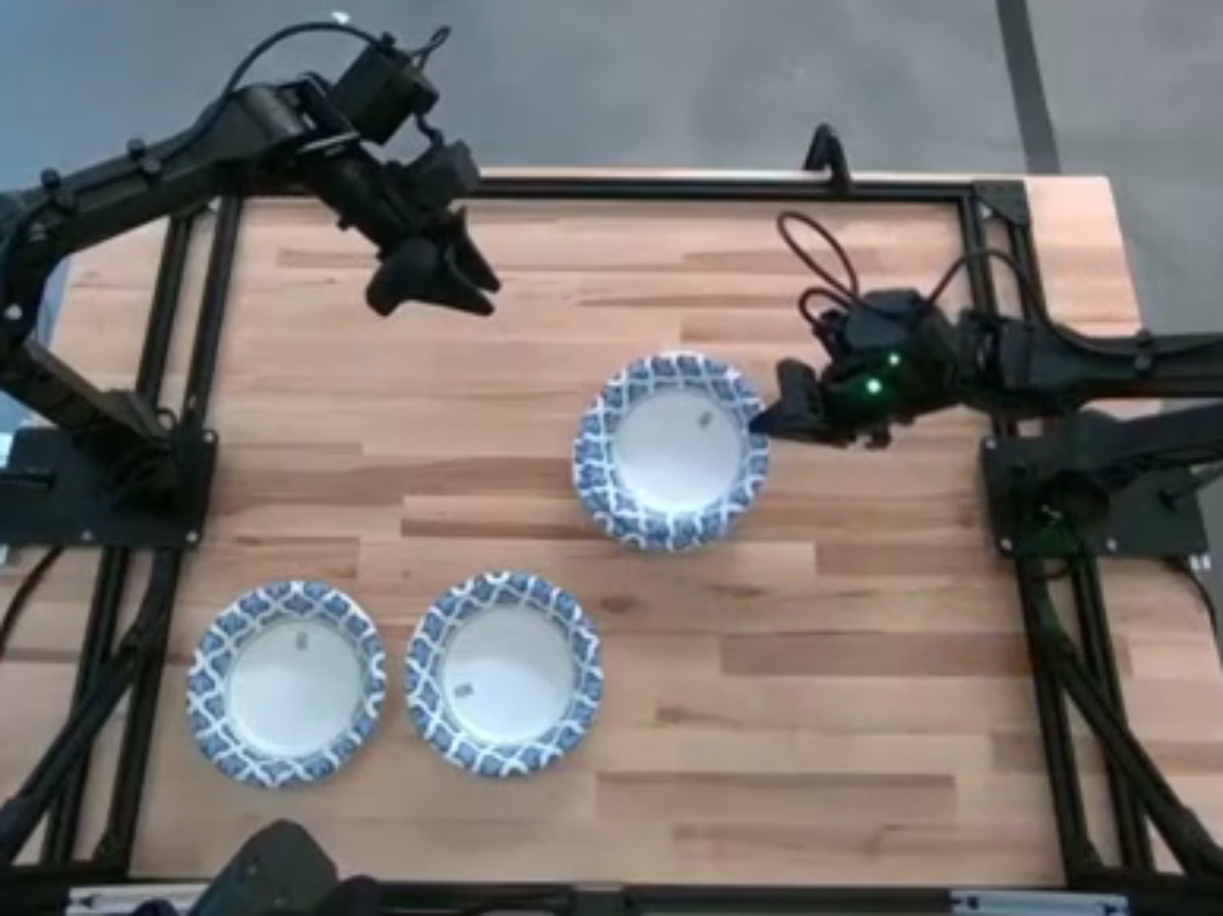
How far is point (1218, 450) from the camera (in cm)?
80.8
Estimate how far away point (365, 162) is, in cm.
82.2
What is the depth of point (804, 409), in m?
0.84
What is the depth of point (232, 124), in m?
0.74
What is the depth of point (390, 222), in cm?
82.9
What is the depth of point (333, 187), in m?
0.81
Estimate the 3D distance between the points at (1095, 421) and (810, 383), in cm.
27.0
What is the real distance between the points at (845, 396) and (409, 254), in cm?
40.1
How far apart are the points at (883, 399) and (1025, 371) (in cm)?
12.2
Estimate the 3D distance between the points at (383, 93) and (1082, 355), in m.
0.58
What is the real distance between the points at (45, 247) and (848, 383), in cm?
64.2
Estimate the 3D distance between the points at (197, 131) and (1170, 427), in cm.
81.4
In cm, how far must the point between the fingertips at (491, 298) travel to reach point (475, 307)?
2.8
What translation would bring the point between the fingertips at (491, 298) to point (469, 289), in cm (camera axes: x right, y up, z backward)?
-1.5, 0.6, 3.9
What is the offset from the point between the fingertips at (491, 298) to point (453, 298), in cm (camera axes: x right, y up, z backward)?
-2.9, -0.2, 3.5
